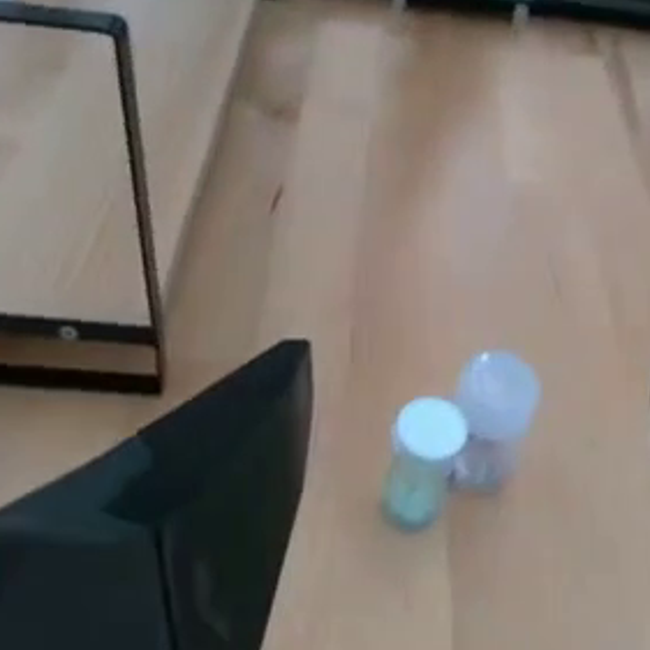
how far away is the white cap seen at <431, 422> from the camera in this shot
(A) 276mm
(B) 593mm
A

What's the white cap seen at <431, 422>'s width?
(A) 50mm
(B) 26mm
B

Depth reading at the white-capped bottle seen at <498, 392>?
(A) 156mm
(B) 291mm
B

How wide must the gripper open to fit around the white-capped bottle seen at <498, 392>?
(A) 12mm
(B) 55mm
(C) 25mm
(D) 5mm
C

